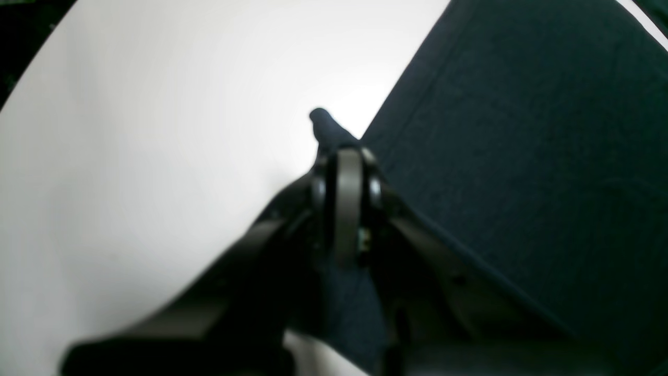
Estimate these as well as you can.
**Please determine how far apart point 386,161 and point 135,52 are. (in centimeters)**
roughly 21.0 cm

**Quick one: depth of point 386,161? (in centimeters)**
roughly 20.1 cm

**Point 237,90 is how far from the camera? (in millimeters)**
roughly 211 mm

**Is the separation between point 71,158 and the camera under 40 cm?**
yes

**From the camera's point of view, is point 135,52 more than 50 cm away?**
no

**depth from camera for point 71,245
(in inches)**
roughly 7.4 in

